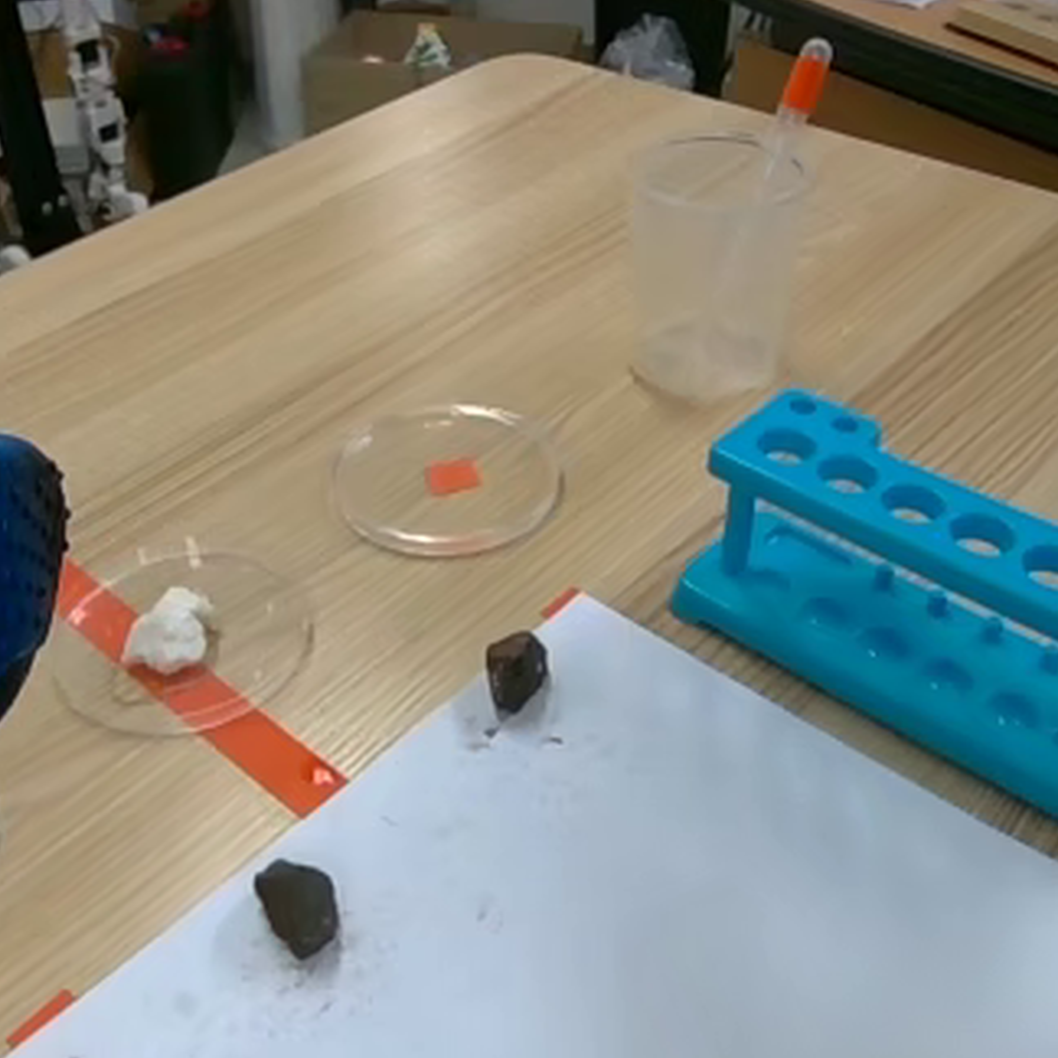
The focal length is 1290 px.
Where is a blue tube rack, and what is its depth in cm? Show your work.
Pixel: (886, 612)
Edges: (892, 724), (1014, 508)
Apparent span = √((1014 − 892)² + (724 − 508)²) = 248 px
Physical span ≈ 7.5 cm
Distance from the camera = focal length × physical span ÷ apparent span = 1290 × 7.5 ÷ 248 = 39.0 cm
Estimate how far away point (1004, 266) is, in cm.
63.6
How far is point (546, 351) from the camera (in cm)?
59.4
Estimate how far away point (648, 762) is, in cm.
40.3
